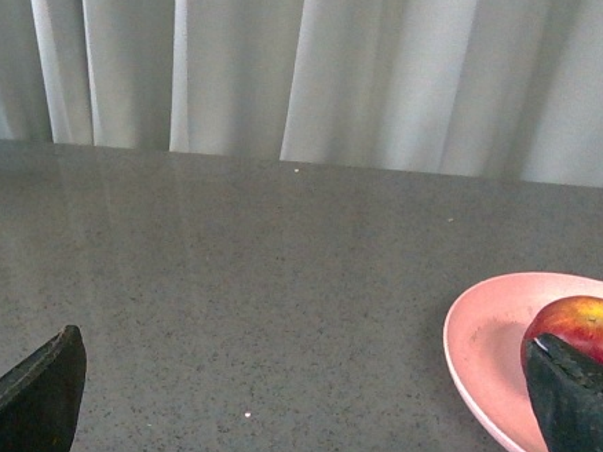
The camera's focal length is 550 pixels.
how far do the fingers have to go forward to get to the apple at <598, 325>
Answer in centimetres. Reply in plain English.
Along where the gripper points, the separation between its tips and the apple at <598, 325> is 20.2 cm.

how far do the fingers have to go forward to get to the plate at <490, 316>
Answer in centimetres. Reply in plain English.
Along where the gripper points, the separation between its tips and the plate at <490, 316> is 28.9 cm.

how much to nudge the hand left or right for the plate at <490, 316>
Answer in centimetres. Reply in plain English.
Compared with the fingertips, the plate at <490, 316> sits off to the side by 19.6 cm right.

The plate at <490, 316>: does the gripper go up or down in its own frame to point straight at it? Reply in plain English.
To aim directly at the plate at <490, 316>, the end effector must shift, in its own frame, down.

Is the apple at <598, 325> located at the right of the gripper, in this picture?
Yes.

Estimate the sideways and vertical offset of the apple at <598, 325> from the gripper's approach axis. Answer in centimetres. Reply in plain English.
Aligning the claw with the apple at <598, 325> in the gripper's own frame takes 22.1 cm right and 16.2 cm down.

